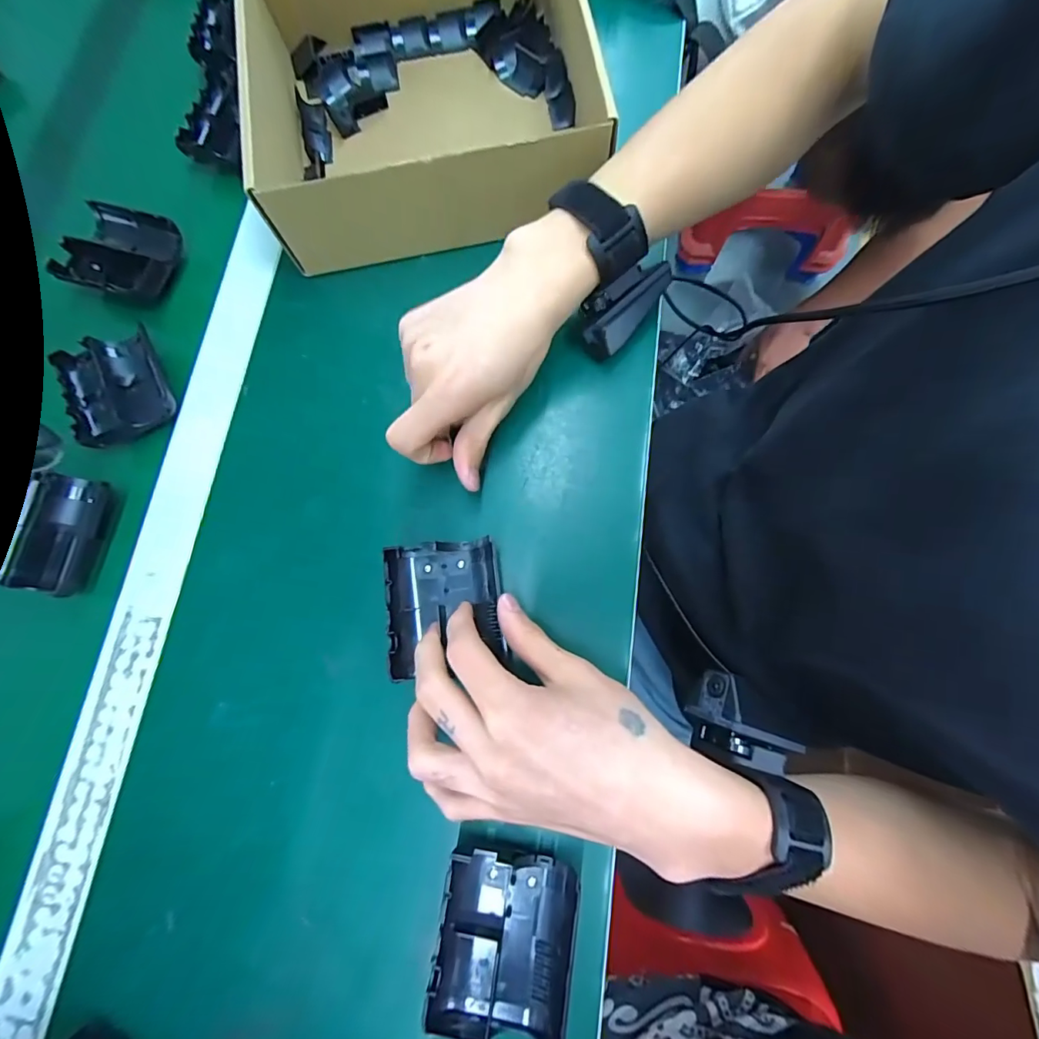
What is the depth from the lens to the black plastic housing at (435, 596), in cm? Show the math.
Opposite edges: (392, 547), (410, 680)
Actual span parallel to the image plane ~ 8.1 cm
Span in the image = sqrt((410 - 392)**2 + (680 - 547)**2) = 134 px
Focal length ~ 470 px
Distance from the camera = focal length * actual span / span in the image = 470 * 8.1 / 134 = 28.4 cm
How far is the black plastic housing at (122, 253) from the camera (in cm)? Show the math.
Opposite edges: (62, 237), (176, 277)
Actual span parallel to the image plane ~ 9.5 cm
Span in the image = sqrt((176 - 62)**2 + (277 - 237)**2) = 121 px
Distance from the camera = focal length * actual span / span in the image = 470 * 9.5 / 121 = 36.9 cm
